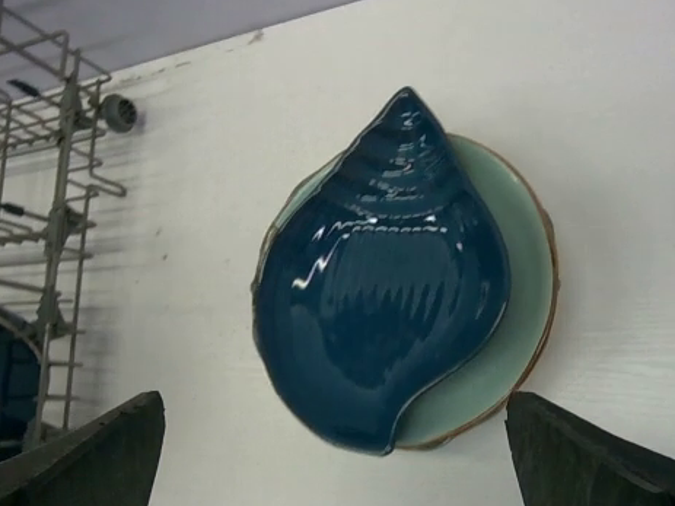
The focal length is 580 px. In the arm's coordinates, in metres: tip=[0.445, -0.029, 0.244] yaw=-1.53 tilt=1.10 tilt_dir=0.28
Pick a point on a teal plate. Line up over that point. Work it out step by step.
Teal plate: at (529, 241)
Spot straight below the gripper: (482, 423)
Offset right in the picture ≈ 0.035 m
Offset up in the picture ≈ 0.099 m
Picture right, in the arm's axes = (cos(yaw), sin(yaw)) = (cos(-1.53), sin(-1.53)) = (0.041, -0.999)
Picture up, in the arm's axes = (-sin(yaw), cos(yaw)) = (0.999, 0.041)
Move = offset right × picture right + offset up × picture up = 0.035 × (0.041, -0.999) + 0.099 × (0.999, 0.041) = (0.100, -0.031) m
Goal = tip + move = (0.445, -0.029) + (0.100, -0.031) = (0.545, -0.060) m
Distance to move = √(0.100² + (-0.031)²) = 0.105 m
Lined up already (within 0.02 m)? 0.105 ≥ 0.02, so no
